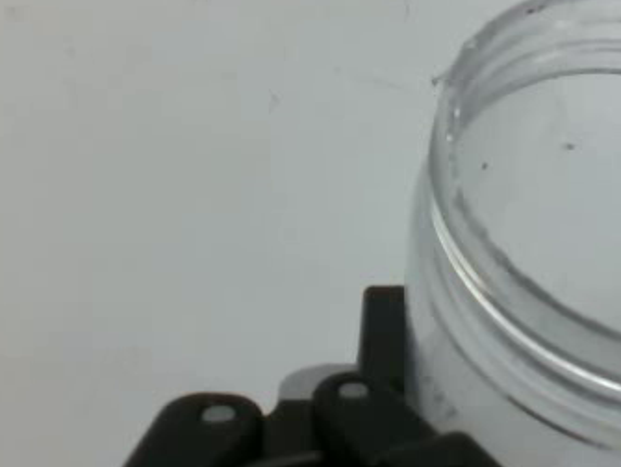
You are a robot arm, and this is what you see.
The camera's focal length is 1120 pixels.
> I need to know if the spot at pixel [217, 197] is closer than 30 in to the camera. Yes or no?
yes
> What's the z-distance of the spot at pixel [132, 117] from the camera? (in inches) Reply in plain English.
Roughly 19.6 in.
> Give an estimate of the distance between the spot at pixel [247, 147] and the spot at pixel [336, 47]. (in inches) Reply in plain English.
Around 3.1 in, point to point.
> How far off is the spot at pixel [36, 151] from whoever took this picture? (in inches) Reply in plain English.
It's roughly 18.9 in from the lens.
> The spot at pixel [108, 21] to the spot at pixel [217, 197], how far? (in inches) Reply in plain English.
Around 4.8 in.
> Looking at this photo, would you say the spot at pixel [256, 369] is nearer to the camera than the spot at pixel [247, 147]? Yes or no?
yes
